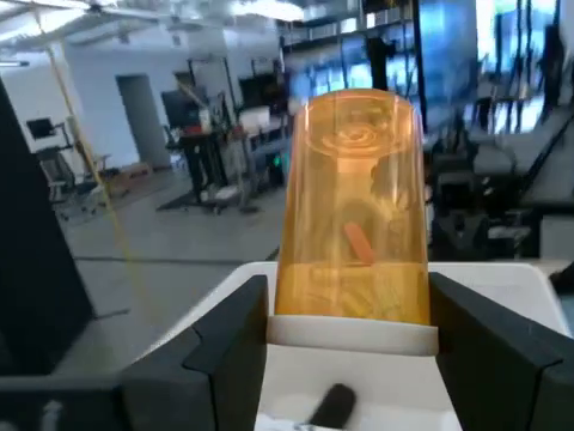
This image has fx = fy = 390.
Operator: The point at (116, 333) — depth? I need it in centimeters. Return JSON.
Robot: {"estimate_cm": 227.2}
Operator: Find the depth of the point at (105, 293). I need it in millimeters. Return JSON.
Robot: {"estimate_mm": 2733}
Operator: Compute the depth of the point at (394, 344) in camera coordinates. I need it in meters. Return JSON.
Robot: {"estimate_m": 0.087}
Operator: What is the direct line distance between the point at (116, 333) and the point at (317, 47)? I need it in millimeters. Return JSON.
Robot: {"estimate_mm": 3387}
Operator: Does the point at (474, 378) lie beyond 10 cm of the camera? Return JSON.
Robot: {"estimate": false}
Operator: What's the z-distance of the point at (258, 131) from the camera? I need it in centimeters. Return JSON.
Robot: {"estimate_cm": 401.1}
